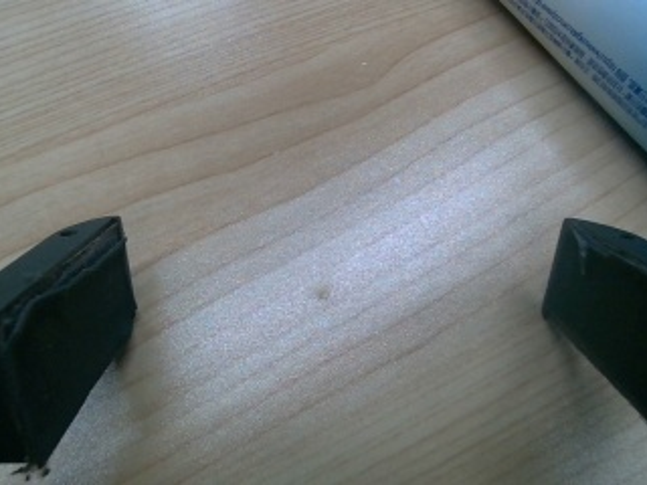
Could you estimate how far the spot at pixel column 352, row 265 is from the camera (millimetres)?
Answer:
105 millimetres
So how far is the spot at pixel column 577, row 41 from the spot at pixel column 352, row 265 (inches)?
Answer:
3.3 inches
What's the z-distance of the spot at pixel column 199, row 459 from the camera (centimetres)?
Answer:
8.8 centimetres
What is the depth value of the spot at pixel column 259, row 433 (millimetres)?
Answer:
90 millimetres
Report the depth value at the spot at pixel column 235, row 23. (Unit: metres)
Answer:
0.133 metres
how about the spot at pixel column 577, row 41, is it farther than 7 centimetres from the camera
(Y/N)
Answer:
Y
